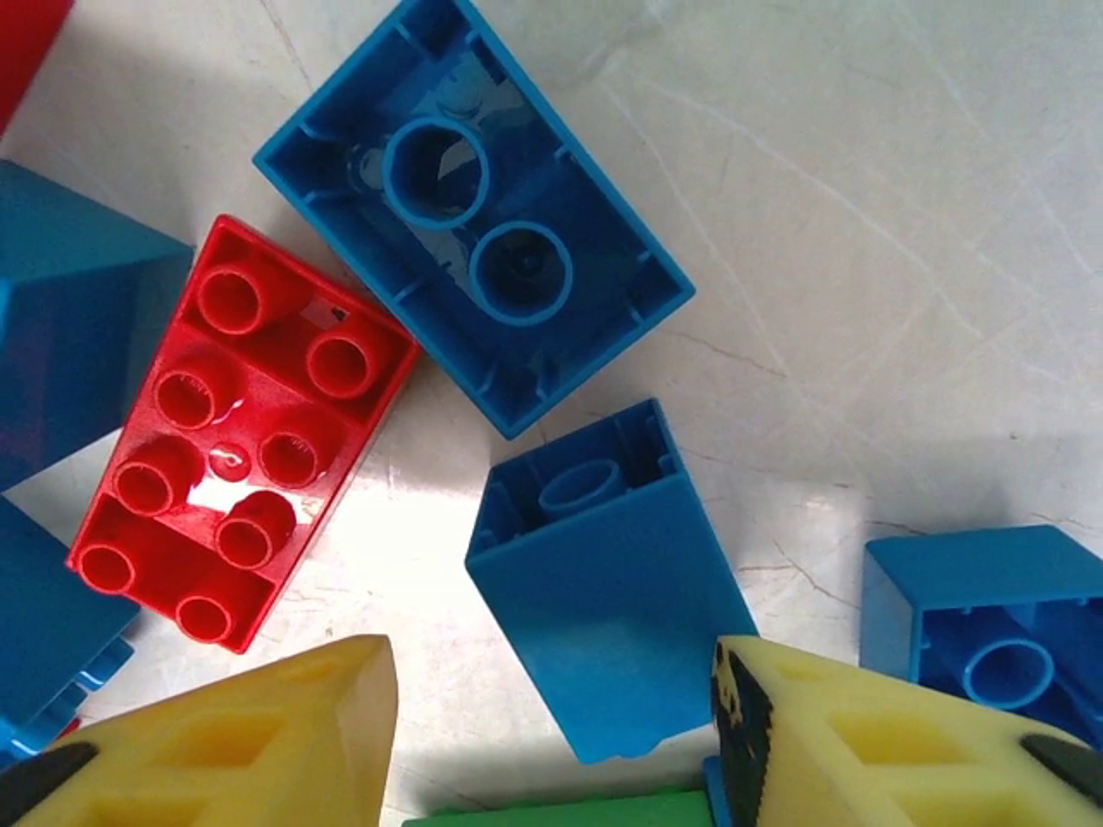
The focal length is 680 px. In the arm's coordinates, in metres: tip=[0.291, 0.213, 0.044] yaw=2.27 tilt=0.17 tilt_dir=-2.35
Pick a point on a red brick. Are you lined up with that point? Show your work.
Red brick: at (242, 450)
Going straight down, the gripper lands at: (554, 667)
Error right in the image ~ -0.045 m
Error up in the image ~ 0.027 m
Image right, in the arm's axes = (cos(yaw), sin(yaw)) = (cos(2.27), sin(2.27)) = (-0.644, 0.765)
Image up, in the arm's axes = (-sin(yaw), cos(yaw)) = (-0.765, -0.644)
Move = error right * image right + error up * image up = -0.045 * (-0.644, 0.765) + 0.027 * (-0.765, -0.644) = (0.008, -0.052) m
New position = tip + move = (0.291, 0.213) + (0.008, -0.052) = (0.299, 0.161) m
Distance to move = sqrt(0.008**2 + (-0.052)**2) = 0.053 m
Lined up (within 0.02 m)? 0.053 >= 0.02, so no
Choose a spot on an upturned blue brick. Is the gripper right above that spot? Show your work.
Upturned blue brick: at (476, 207)
Going straight down, the gripper lands at: (554, 667)
Error right in the image ~ -0.009 m
Error up in the image ~ 0.061 m
Image right, in the arm's axes = (cos(yaw), sin(yaw)) = (cos(2.27), sin(2.27)) = (-0.644, 0.765)
Image up, in the arm's axes = (-sin(yaw), cos(yaw)) = (-0.765, -0.644)
Move = error right * image right + error up * image up = -0.009 * (-0.644, 0.765) + 0.061 * (-0.765, -0.644) = (-0.041, -0.046) m
New position = tip + move = (0.291, 0.213) + (-0.041, -0.046) = (0.250, 0.167) m
Distance to move = sqrt((-0.041)**2 + (-0.046)**2) = 0.062 m
Lined up (within 0.02 m)? 0.062 >= 0.02, so no
